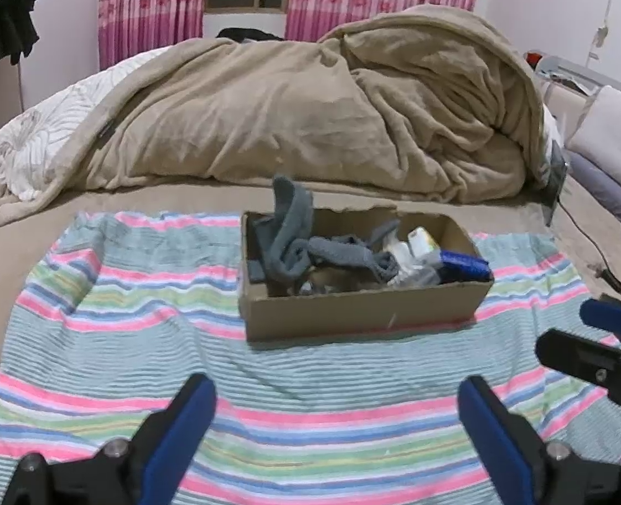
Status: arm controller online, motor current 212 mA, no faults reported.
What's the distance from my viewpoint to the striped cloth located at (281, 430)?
24.0 cm.

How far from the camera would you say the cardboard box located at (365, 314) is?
29.4 cm.

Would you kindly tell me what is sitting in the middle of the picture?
It is an open cardboard box with some items inside.

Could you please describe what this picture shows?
A box holding grey fabric and other small items sits on a multicoloured striped cloth on a bed, with a rumpled beige blanket behind it and dark gripper parts at the picture's edges.

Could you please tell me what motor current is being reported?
The reported motor current is 212 mA.

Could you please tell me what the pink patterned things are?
Curtains

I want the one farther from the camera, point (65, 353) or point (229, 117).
Point (229, 117).

